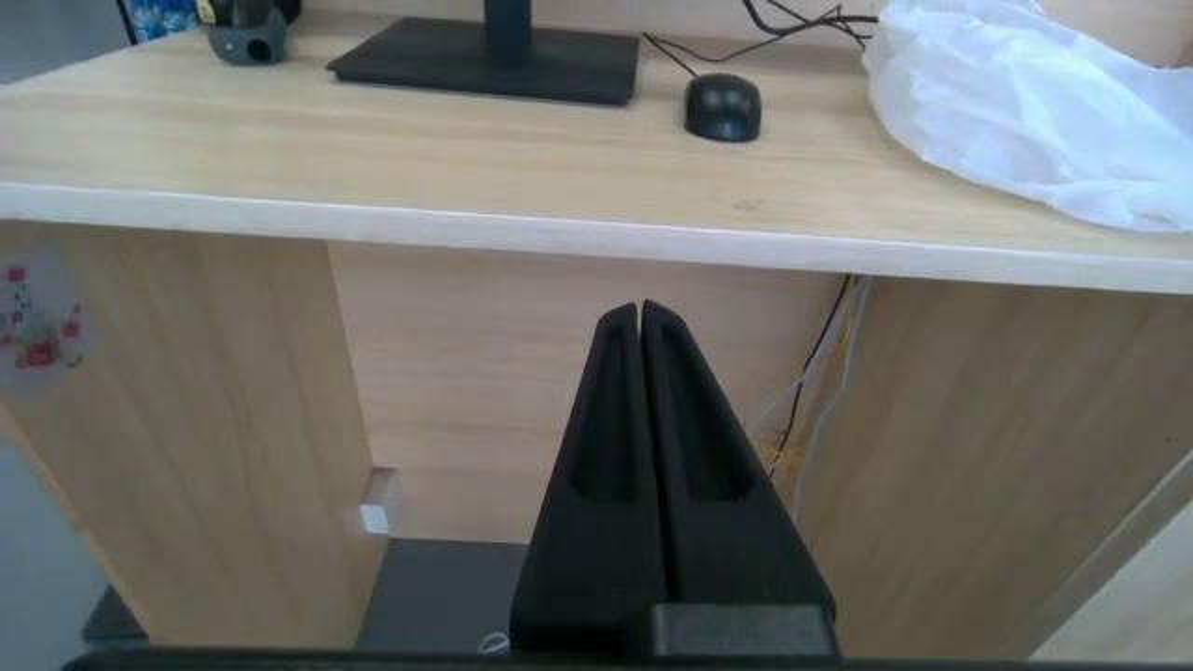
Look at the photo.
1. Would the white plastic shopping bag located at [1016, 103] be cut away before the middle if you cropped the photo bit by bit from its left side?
no
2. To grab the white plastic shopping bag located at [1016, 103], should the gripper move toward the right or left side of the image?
right
